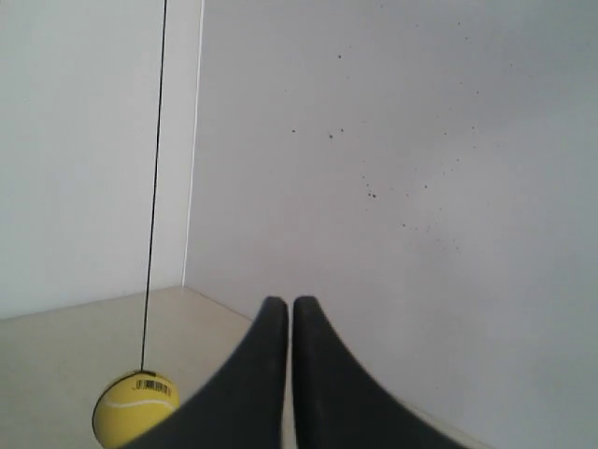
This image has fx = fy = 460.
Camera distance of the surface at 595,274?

around 56 cm

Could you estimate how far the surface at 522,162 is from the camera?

around 60 cm

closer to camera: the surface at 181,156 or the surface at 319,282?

the surface at 319,282

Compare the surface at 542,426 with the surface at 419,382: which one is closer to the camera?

the surface at 542,426

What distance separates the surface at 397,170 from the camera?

around 73 cm

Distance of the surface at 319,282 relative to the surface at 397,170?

around 26 cm

